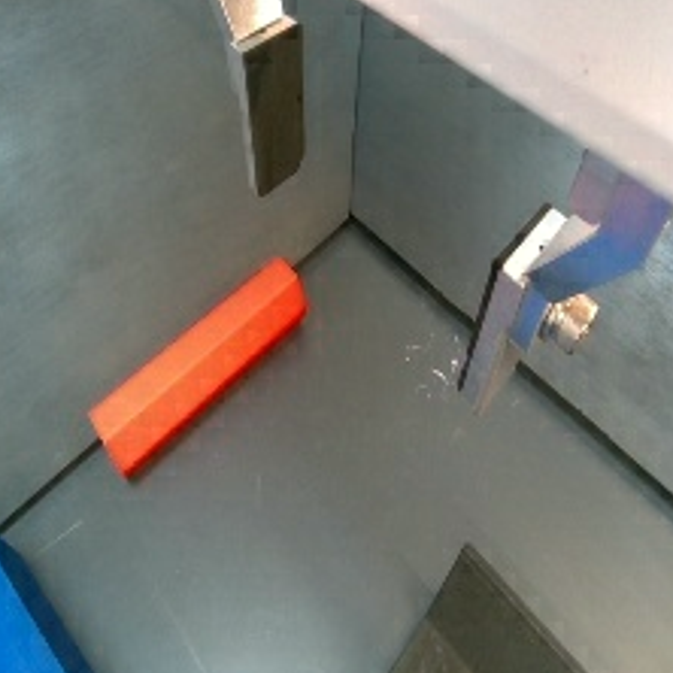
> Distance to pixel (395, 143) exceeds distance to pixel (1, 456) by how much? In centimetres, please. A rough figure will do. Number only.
11
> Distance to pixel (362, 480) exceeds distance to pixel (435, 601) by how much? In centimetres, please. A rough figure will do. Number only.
5
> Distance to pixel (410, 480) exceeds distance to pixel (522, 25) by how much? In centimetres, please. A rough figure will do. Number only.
24
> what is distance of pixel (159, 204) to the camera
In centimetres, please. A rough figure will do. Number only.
33
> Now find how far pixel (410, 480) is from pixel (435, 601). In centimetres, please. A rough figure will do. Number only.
6
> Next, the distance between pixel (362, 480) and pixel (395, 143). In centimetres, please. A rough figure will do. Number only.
21
